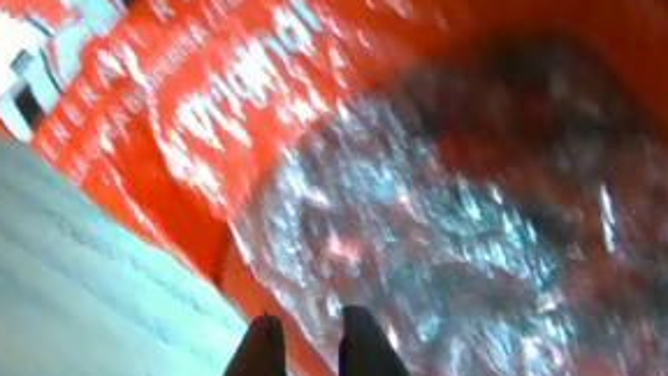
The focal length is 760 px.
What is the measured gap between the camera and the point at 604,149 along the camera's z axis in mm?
117

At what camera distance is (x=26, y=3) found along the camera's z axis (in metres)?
0.12

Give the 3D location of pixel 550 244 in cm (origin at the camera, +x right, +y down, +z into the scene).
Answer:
(3.4, 0.9, 12.1)

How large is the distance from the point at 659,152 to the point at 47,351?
147mm

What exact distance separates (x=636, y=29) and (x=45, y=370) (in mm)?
157

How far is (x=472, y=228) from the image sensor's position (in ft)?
0.40

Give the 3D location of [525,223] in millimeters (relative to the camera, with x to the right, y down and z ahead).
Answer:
(30, 5, 121)

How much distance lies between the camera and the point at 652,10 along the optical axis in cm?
11.5

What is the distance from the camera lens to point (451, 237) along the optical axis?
123mm

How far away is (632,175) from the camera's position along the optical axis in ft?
0.39

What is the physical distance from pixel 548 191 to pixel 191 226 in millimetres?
59

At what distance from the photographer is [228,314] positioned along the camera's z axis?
174 millimetres

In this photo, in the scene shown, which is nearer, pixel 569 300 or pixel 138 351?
pixel 569 300

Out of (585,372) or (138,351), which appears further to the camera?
(138,351)

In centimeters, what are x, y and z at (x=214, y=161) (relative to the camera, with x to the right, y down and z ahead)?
(-2.0, -0.5, 12.4)

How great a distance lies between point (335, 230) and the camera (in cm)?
12.7

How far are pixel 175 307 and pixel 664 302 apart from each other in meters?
0.10

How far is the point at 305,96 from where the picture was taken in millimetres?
119

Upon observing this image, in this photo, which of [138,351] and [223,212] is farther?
[138,351]

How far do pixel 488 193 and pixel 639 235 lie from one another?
0.077 ft
